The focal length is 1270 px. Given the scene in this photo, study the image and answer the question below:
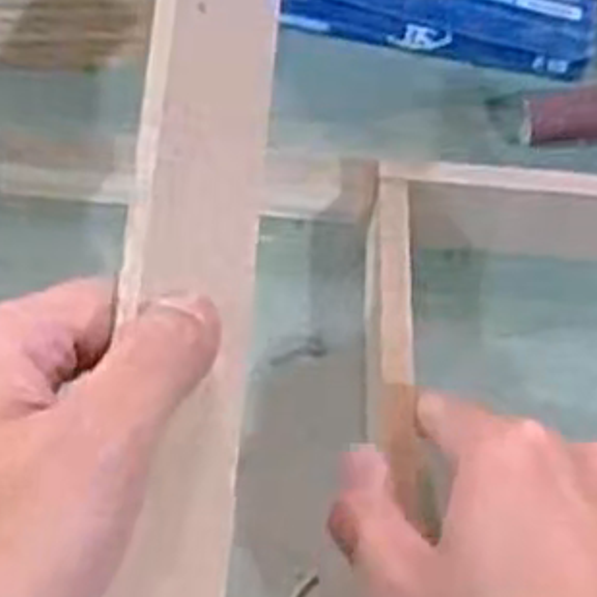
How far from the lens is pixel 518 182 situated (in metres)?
0.42

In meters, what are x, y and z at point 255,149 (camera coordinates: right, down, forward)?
(-0.011, -0.038, 0.329)

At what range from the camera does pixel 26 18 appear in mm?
448

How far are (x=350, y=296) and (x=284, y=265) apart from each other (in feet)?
0.08

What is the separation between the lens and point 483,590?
28.5 centimetres

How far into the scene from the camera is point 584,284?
1.488 ft

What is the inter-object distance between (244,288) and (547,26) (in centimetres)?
22.9

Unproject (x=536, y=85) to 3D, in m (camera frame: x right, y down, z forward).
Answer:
(0.087, -0.078, 0.488)

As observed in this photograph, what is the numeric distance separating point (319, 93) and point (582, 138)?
0.10 metres

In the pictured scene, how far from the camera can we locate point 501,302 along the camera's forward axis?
0.44m

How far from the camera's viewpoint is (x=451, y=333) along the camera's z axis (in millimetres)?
429

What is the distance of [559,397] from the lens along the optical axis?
423mm

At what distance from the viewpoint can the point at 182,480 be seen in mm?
277

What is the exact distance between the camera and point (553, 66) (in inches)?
19.18

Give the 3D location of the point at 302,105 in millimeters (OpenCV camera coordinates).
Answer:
(1, -70, 475)
